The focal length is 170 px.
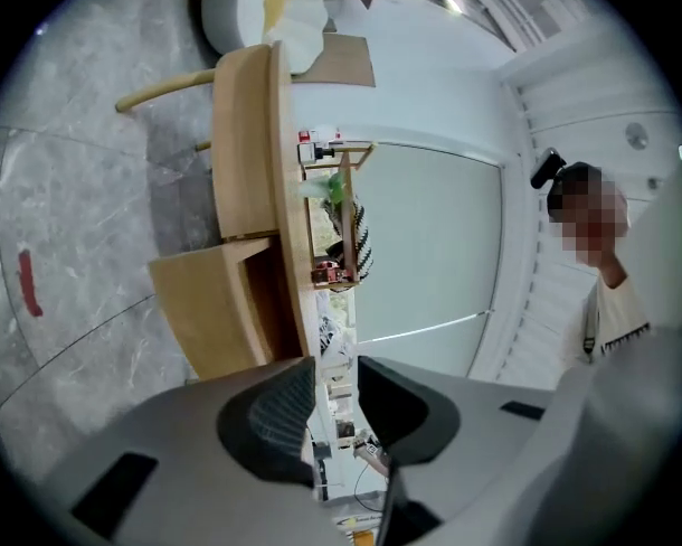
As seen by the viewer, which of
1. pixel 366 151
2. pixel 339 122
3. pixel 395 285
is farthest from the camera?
pixel 395 285

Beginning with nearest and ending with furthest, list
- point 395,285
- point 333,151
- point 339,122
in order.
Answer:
1. point 333,151
2. point 339,122
3. point 395,285

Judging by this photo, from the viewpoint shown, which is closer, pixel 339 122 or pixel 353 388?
pixel 339 122

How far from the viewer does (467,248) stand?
4.866ft

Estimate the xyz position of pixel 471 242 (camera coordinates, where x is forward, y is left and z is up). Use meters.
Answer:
(1.472, -1.334, 0.322)

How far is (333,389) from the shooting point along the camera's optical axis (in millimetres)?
1862

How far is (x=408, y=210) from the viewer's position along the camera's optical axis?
130.8 centimetres

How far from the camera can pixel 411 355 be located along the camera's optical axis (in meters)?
1.72

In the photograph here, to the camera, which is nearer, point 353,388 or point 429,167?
point 429,167

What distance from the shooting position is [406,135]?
1043mm

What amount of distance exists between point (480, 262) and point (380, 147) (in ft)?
5.08

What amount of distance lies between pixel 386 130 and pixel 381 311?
1.47 metres

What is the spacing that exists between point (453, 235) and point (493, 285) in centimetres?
99.9

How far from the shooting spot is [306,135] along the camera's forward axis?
0.91 metres

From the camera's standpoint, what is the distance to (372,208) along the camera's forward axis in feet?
4.15

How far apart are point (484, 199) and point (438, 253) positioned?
842 mm

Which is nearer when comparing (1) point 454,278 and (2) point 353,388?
(1) point 454,278

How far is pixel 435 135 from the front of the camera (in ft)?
3.29

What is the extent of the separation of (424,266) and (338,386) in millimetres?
1770

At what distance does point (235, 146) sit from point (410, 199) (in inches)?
53.99

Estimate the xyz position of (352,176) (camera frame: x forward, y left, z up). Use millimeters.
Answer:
(1183, -91, 738)

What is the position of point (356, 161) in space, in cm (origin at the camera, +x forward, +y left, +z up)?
(116.0, -11.8, 85.7)

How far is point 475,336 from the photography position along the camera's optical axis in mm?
1845
